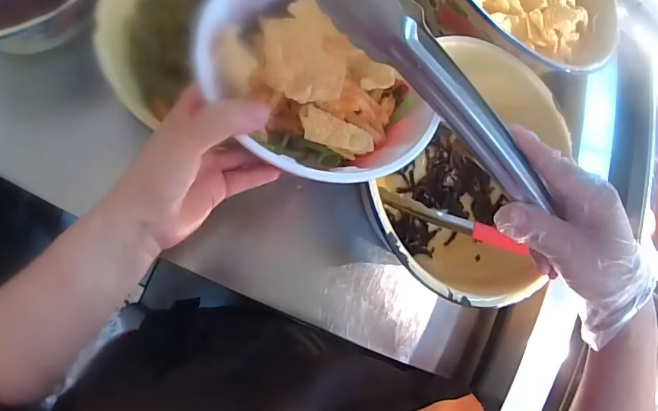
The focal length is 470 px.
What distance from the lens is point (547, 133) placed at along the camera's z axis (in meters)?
0.452

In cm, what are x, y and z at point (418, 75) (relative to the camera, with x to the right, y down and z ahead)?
(5.2, -7.1, 25.0)

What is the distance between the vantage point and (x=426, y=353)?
49.6 centimetres

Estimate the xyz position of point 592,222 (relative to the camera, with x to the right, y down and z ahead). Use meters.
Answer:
(0.165, 0.011, 0.253)

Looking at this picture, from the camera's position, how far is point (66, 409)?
0.223m

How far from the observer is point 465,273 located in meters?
0.488

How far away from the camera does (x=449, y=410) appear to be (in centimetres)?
26.4

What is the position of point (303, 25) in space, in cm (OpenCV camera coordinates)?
(-1.2, -10.7, 26.4)

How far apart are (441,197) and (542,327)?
0.311 meters

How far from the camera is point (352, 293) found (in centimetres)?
47.9

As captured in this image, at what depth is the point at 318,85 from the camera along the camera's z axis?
0.277 m

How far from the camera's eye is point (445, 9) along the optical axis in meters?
0.469

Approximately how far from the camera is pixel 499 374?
1.514 ft
